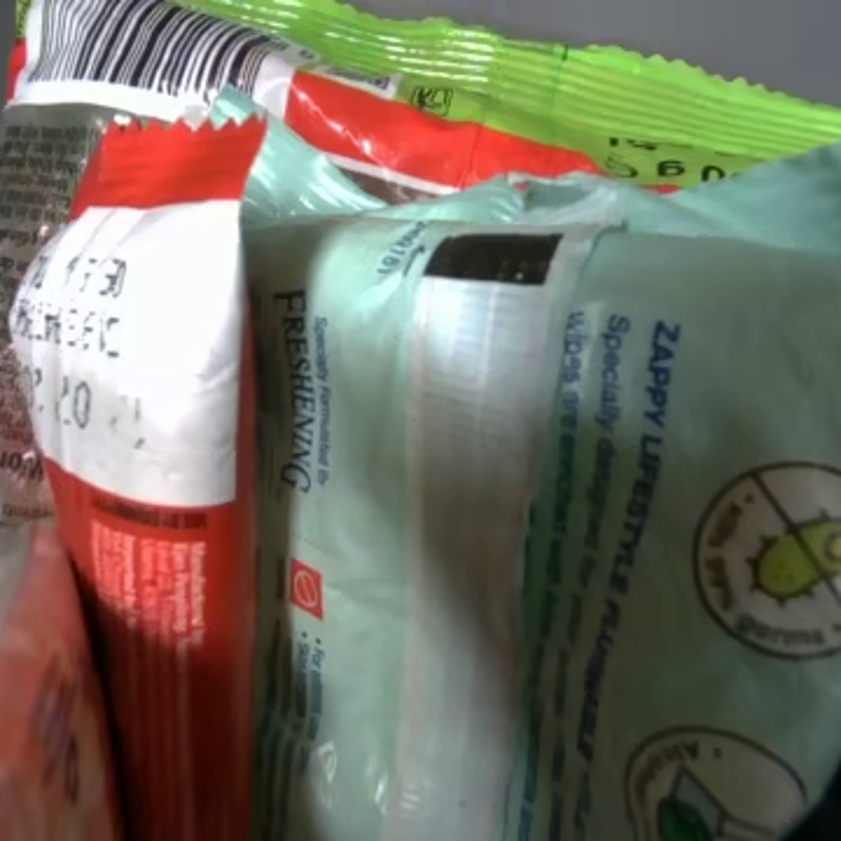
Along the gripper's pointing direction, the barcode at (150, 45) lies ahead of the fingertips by 4 centimetres.
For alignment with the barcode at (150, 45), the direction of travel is left.
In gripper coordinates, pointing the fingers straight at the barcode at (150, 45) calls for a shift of 3 centimetres to the left and 7 centimetres up.
